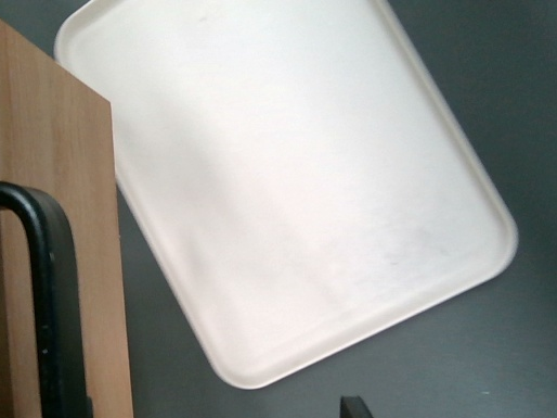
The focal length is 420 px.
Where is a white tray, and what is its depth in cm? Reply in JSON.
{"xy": [314, 201], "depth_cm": 36.0}
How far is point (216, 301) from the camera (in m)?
0.381
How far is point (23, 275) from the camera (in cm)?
15.2
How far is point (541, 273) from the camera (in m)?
0.326
